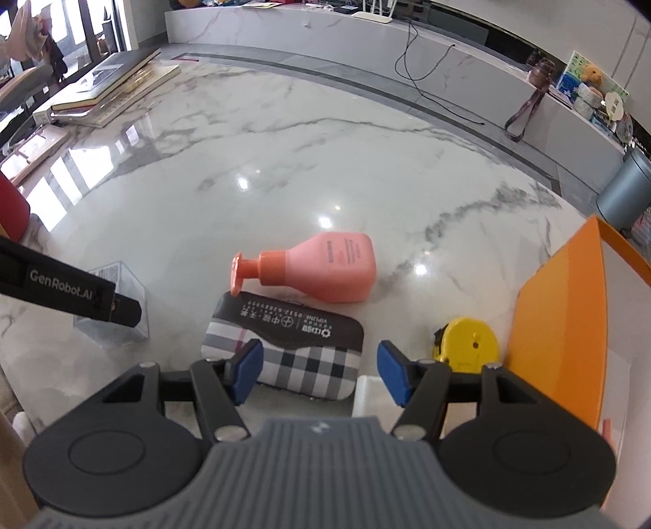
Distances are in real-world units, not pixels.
Prompt: Tell me the distance between the spot at pixel (x=372, y=385) and the spot at pixel (x=347, y=18). Round it.
Response: 172 centimeters

Prompt: At which pixel can you see the yellow tape measure, and how far away, in centimeters?
Response: (x=467, y=342), 21 centimeters

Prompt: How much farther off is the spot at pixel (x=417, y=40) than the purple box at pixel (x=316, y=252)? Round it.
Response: can't see any purple box

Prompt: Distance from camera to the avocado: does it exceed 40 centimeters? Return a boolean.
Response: no avocado visible

Prompt: Distance of the spot at pixel (x=117, y=75) from the lens? Round it.
Response: 36 centimeters

Prompt: Locate the plaid case and estimate the distance from the camera (centimeters).
Response: (x=284, y=354), 19 centimeters

